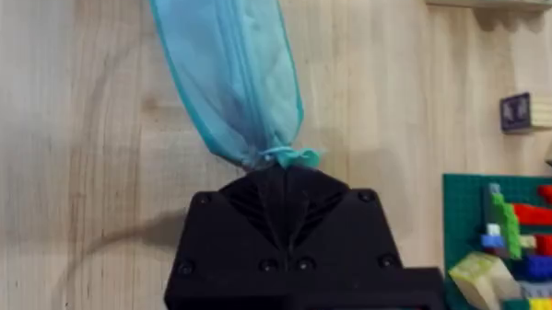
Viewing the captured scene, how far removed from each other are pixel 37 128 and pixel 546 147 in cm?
40.9

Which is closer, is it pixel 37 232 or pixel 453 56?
pixel 37 232

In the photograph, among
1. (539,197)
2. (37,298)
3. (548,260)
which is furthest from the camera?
(539,197)

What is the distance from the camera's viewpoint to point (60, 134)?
0.232 meters

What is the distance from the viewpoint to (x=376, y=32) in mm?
279

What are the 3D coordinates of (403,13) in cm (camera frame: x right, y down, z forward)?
(10.9, -12.2, 28.4)

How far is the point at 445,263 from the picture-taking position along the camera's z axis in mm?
270

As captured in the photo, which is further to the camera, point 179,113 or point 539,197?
point 539,197

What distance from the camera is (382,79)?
27.6 centimetres

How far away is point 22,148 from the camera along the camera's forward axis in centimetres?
22.8

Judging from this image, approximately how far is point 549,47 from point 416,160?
0.178 m

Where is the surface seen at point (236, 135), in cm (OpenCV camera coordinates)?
(-2.3, -1.2, 20.0)

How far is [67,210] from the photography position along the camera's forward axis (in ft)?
0.751

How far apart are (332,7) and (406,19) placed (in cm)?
6.7

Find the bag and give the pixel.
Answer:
(232, 78)

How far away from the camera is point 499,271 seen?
0.239m

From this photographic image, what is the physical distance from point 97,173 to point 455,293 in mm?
285

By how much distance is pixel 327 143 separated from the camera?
263 mm
